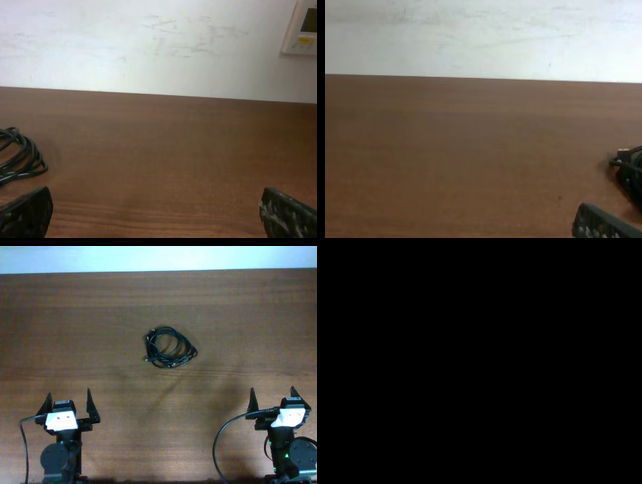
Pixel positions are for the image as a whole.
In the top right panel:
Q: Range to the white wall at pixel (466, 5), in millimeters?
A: 556 millimeters
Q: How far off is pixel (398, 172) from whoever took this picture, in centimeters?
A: 36.2 centimeters
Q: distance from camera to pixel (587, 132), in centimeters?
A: 47.2 centimeters
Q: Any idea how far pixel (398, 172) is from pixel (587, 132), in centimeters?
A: 29.2 centimeters
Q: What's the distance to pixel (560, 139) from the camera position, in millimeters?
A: 448 millimeters
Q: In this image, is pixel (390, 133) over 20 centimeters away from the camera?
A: yes
